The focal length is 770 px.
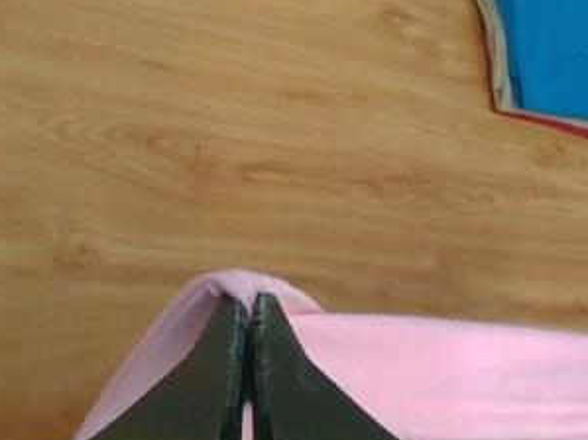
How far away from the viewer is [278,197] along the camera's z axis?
0.659 metres

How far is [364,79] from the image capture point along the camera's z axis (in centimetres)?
75.0

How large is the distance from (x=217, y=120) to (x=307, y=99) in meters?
0.100

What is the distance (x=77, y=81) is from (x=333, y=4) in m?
0.284

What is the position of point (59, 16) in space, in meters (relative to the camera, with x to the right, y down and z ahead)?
(-0.185, -0.161, 0.594)

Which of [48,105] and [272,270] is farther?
[272,270]

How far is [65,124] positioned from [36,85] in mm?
37

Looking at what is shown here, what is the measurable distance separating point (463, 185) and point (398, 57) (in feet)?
0.475

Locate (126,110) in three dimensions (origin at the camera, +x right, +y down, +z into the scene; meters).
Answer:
(-0.133, -0.087, 0.604)

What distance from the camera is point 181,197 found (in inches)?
24.04

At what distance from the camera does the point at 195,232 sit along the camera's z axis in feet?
1.998

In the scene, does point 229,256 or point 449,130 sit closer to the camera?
point 229,256

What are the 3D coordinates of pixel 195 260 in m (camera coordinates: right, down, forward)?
(-0.078, 0.032, 0.603)

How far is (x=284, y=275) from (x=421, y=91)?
0.877 ft

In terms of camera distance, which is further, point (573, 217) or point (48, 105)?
point (573, 217)

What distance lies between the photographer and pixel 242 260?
24.61 inches

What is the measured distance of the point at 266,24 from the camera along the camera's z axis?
0.703 m

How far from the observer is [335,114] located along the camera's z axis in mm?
718

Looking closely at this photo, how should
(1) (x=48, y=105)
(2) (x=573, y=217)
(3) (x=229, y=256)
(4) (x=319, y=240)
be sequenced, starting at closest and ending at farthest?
(1) (x=48, y=105), (3) (x=229, y=256), (4) (x=319, y=240), (2) (x=573, y=217)

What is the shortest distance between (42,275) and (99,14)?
0.222m

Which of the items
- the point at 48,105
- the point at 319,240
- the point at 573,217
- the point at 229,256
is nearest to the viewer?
the point at 48,105

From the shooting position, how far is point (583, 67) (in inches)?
34.13

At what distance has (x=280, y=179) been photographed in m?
0.665
